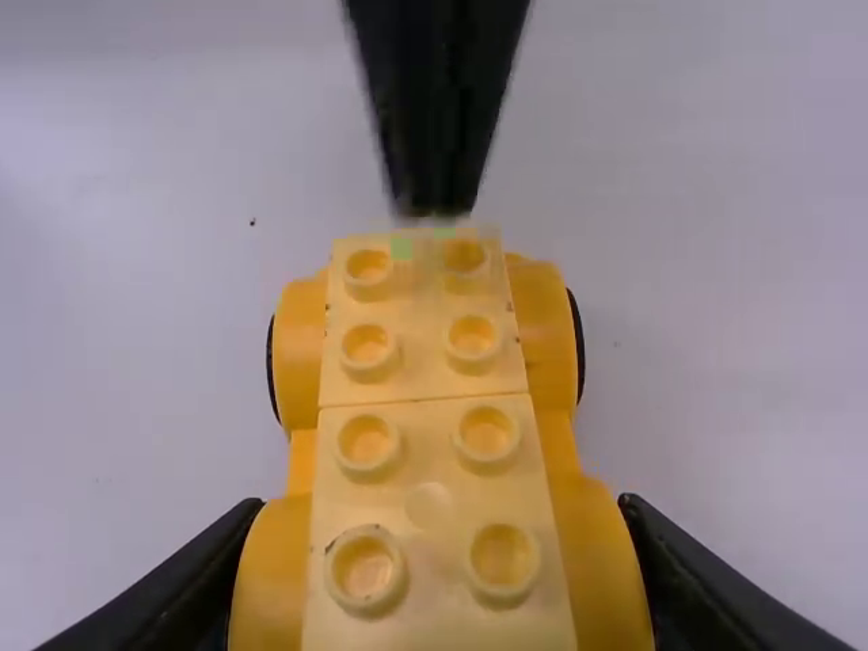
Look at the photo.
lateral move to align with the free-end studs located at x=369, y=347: 1.1 cm to the left.
